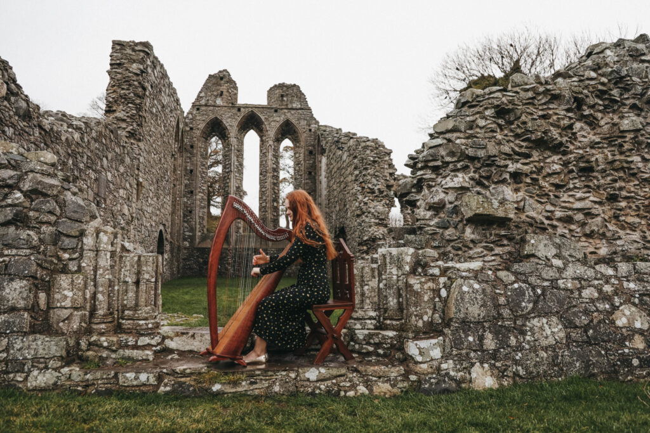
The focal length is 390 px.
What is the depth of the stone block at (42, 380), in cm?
295.7
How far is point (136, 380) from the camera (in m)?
3.020
